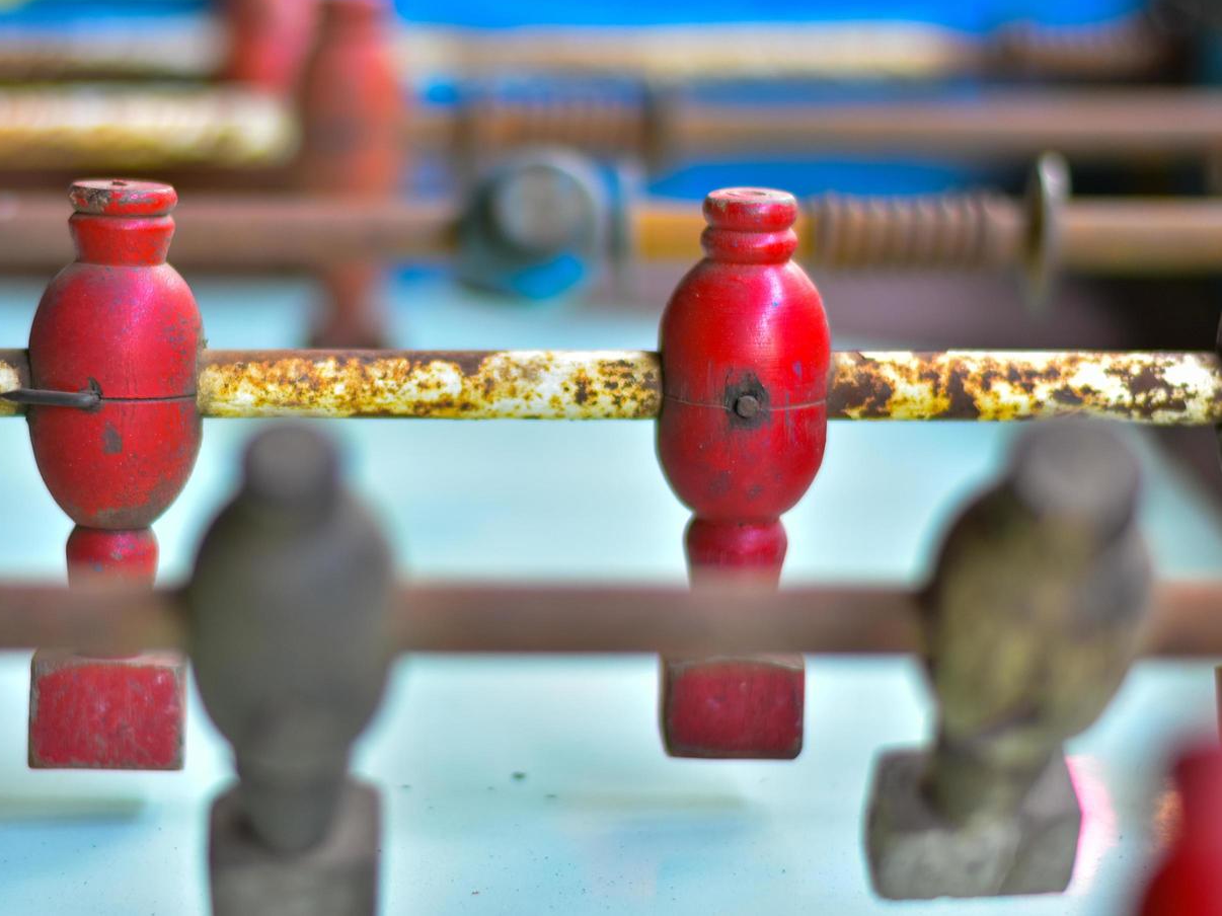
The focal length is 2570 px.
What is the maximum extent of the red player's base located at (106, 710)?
Lengthwise, the red player's base located at (106, 710) comes in at around 3.1 cm.
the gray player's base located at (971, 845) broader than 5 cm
No.
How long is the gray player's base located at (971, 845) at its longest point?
The estimated length of the gray player's base located at (971, 845) is 3.8 cm.
